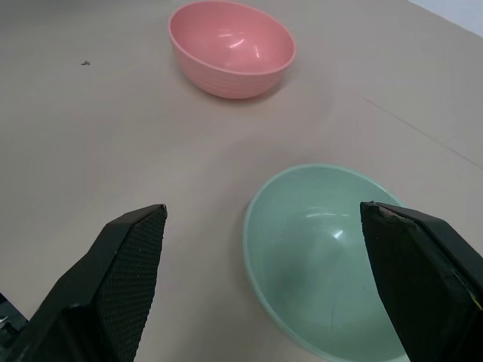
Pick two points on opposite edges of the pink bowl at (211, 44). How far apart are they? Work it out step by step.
True size ≈ 12.3 cm
Edge pixels: (169, 30), (286, 69)
Size in pixels = √((286 - 169)² + (69 - 30)²) = 123 px
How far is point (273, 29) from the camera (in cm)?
34.4
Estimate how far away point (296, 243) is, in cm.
22.8
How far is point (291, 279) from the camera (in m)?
0.212
